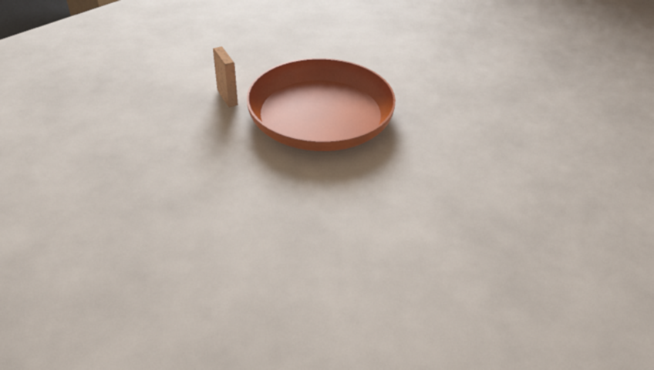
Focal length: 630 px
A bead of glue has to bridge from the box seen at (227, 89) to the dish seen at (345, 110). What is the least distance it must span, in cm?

1.2

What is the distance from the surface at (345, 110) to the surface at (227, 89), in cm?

12.0

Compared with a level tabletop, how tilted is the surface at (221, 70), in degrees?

90

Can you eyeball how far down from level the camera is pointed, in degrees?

42

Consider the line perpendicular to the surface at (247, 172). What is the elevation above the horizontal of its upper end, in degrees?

90

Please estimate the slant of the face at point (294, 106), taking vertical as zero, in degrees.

90

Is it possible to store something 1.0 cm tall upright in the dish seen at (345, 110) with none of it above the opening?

Yes

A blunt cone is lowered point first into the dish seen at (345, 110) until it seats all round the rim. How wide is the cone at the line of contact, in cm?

14.3

